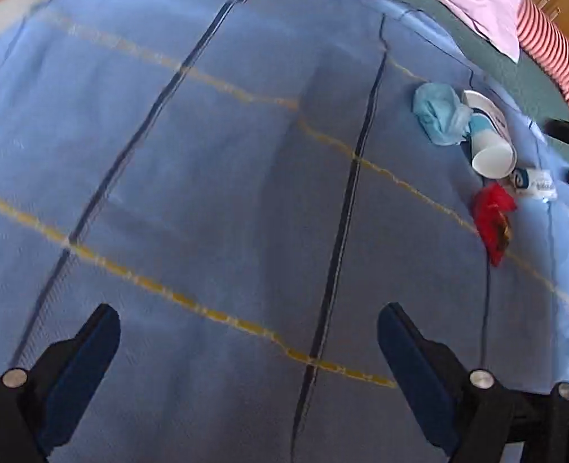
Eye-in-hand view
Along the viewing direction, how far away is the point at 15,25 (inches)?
7.7 in

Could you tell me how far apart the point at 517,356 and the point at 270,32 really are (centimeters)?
40.1 cm

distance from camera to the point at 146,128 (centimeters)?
21.0 cm

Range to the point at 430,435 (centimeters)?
7.2 cm

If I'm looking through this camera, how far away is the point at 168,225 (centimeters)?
19.5 cm

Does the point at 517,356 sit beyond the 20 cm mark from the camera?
Yes

